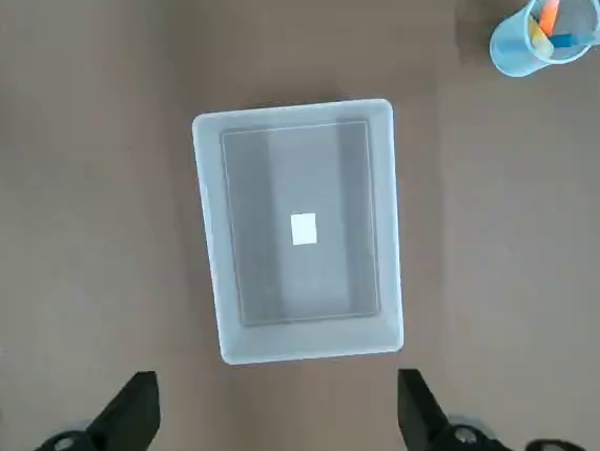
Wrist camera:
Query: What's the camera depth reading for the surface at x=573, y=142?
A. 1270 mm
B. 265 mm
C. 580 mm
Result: C
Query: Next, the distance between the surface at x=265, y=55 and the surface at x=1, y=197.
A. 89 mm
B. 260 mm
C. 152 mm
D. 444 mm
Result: D
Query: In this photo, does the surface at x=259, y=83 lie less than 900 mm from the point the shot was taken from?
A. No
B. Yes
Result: B
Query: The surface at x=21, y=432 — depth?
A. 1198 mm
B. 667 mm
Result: B
